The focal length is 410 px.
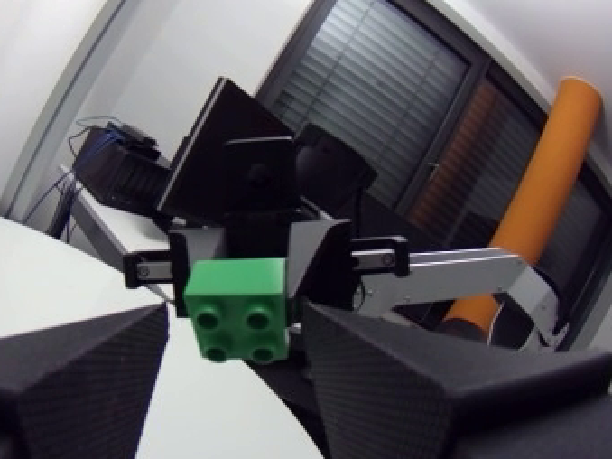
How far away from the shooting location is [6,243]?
62.5 cm

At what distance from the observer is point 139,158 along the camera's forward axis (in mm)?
1220

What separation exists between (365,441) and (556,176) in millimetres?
2823

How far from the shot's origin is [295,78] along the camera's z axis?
2617 mm

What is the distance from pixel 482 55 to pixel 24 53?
3.104 metres

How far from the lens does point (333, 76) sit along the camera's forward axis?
2674mm

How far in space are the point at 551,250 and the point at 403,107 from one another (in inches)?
82.08

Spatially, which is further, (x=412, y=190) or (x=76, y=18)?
(x=412, y=190)

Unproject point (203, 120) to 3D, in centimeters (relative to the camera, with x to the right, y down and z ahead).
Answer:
(-29.4, -31.7, 113.4)

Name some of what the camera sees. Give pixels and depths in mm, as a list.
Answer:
- green brick (235, 308): 126 mm

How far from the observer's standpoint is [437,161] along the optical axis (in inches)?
116.65

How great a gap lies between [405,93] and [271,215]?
2859 millimetres

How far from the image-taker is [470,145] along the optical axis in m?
3.020

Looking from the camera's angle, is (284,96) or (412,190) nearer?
(284,96)

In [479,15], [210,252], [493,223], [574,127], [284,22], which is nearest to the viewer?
[210,252]

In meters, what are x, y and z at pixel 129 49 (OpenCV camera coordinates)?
(-0.835, -0.875, 1.721)

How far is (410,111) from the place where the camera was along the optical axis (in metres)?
2.852

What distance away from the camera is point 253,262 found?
0.139m
